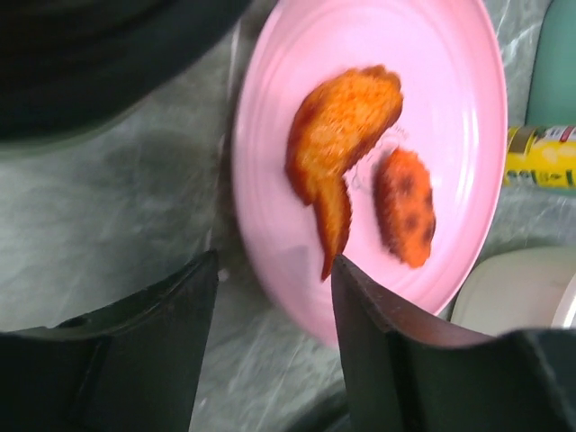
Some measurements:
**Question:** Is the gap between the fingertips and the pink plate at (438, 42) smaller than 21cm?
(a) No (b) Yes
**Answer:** b

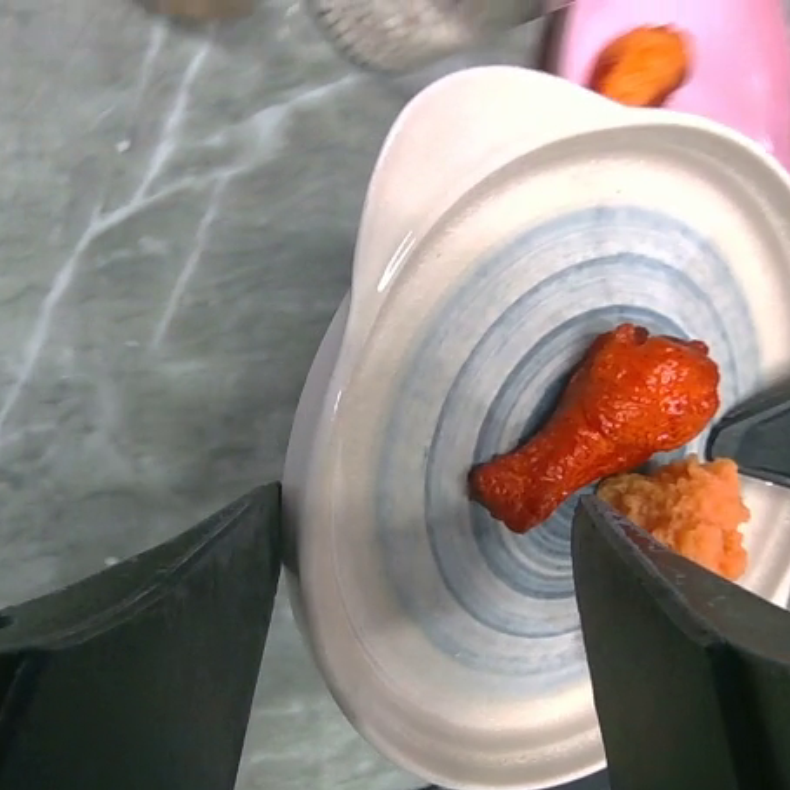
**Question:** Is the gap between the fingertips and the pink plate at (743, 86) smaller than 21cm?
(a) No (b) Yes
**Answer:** a

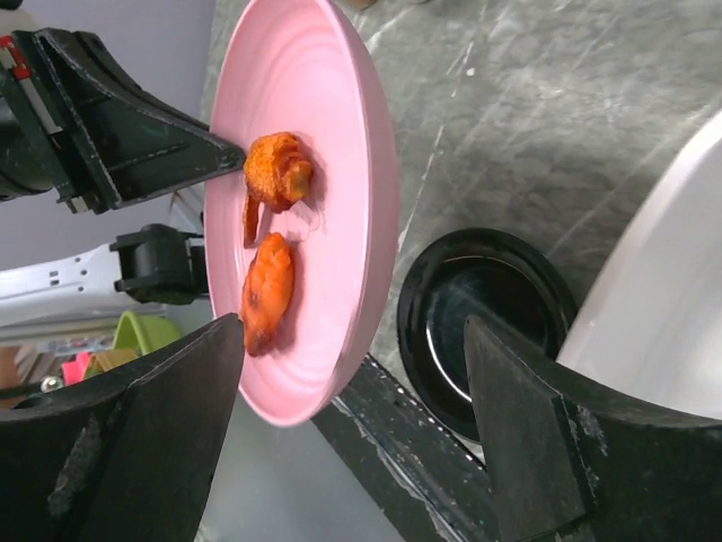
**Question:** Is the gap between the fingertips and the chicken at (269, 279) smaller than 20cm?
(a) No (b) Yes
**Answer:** b

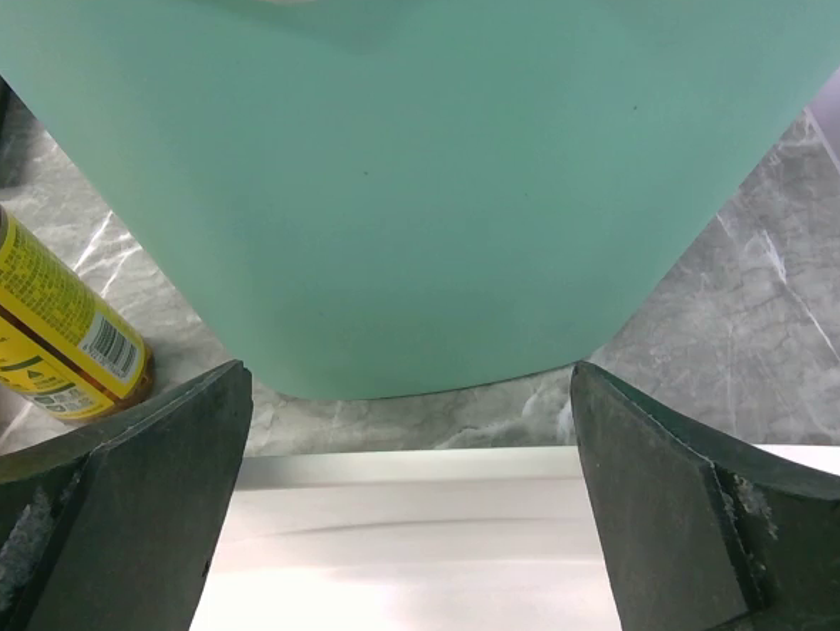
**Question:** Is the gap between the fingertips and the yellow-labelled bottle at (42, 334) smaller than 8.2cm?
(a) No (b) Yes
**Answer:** a

